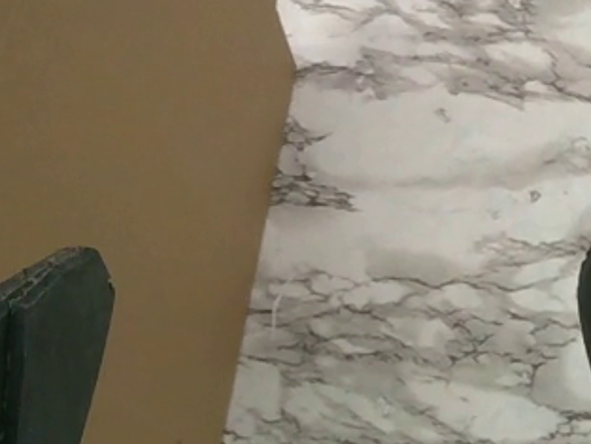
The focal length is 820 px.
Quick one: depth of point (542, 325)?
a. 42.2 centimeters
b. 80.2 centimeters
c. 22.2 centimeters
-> a
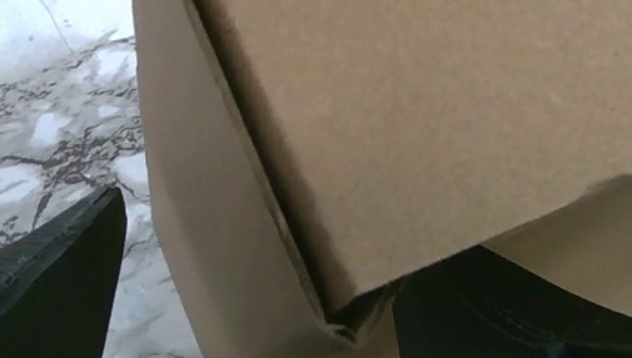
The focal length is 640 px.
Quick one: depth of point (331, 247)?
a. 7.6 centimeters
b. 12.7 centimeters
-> a
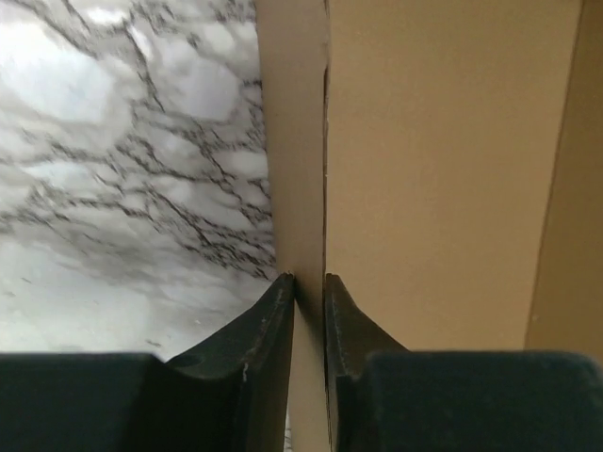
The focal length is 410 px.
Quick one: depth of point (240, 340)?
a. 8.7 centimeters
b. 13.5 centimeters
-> a
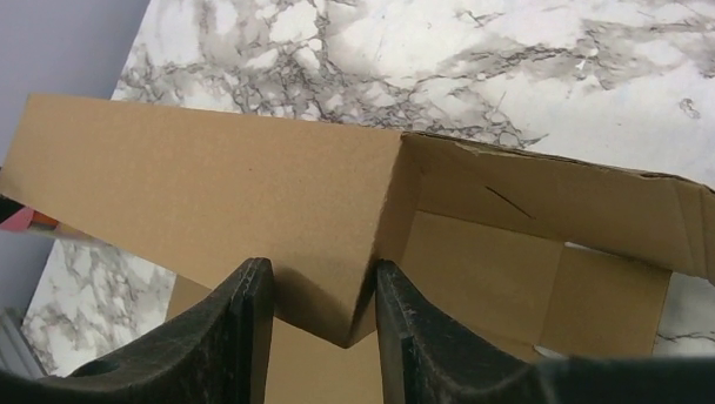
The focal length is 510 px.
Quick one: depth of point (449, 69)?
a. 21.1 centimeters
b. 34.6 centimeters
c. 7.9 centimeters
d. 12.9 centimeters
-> b
